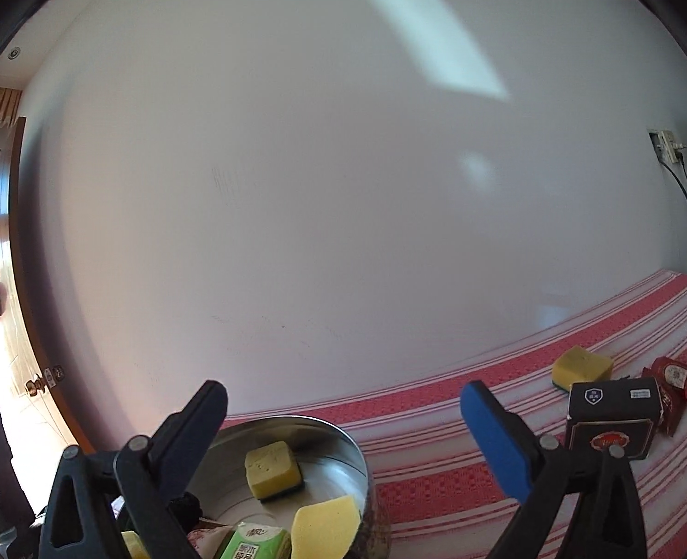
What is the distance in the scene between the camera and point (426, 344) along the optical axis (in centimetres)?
38.9

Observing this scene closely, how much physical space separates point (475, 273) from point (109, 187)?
0.72 meters

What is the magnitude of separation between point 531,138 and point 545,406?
0.36 meters

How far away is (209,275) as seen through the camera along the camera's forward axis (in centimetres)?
42.7

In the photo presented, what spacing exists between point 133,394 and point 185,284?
378mm

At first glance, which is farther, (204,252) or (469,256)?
(204,252)

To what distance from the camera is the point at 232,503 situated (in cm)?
22.5

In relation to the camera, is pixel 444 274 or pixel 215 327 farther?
pixel 215 327

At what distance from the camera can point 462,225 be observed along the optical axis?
355 mm

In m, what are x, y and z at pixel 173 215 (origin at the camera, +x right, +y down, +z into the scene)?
(-0.293, -0.116, 0.421)

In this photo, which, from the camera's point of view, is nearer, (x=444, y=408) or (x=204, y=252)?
(x=444, y=408)

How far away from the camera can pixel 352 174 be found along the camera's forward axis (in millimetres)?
366

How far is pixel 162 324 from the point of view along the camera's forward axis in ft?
1.52

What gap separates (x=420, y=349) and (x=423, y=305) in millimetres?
65

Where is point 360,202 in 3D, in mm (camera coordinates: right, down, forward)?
(22, -103, 371)

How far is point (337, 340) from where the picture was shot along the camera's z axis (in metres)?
0.41

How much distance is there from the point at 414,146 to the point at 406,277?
18.1 cm

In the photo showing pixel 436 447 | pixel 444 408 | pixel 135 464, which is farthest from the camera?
pixel 444 408

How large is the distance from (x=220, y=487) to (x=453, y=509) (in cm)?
25.4

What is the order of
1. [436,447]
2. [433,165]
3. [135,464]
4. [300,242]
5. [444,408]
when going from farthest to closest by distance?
[300,242] > [433,165] > [444,408] > [436,447] > [135,464]

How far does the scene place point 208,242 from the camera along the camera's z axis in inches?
16.42

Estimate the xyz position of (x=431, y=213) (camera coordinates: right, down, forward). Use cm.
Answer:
(11.6, -8.9, 35.9)

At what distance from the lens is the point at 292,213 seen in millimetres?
388
